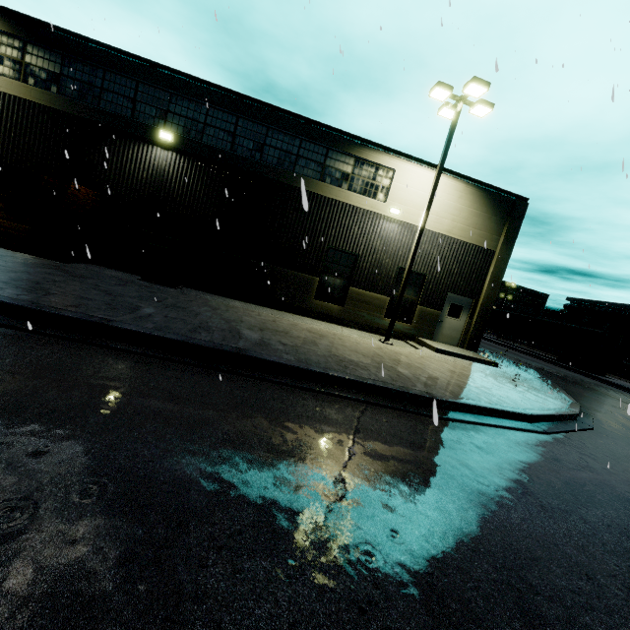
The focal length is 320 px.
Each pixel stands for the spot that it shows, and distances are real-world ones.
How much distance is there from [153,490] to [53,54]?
655 inches

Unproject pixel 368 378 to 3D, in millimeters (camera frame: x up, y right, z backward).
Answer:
(-1320, 1115, -6547)

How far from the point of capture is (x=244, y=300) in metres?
14.0

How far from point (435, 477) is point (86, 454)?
385 centimetres

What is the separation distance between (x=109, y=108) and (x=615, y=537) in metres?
17.9

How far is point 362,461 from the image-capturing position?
3.91 meters

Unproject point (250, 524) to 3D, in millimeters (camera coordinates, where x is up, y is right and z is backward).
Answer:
(-1671, -515, -2516)

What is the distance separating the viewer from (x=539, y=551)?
319 cm

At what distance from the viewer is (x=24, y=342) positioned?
453 cm

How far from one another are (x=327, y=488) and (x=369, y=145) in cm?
1393

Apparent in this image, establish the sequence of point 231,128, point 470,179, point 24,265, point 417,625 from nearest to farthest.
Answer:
point 417,625, point 24,265, point 231,128, point 470,179

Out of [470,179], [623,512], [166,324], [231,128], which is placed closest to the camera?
[623,512]

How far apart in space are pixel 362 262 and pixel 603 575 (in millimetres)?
12391

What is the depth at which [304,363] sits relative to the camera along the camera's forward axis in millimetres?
6277

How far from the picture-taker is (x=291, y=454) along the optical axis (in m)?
3.62

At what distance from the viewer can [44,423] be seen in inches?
118

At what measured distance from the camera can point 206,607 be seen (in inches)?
72.8

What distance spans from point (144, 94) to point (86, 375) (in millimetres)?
13014

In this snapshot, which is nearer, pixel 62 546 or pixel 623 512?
pixel 62 546

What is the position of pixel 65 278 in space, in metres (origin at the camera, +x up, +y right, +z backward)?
(0.94, -6.33, -7.99)

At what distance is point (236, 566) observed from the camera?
214cm

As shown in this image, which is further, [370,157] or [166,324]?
[370,157]
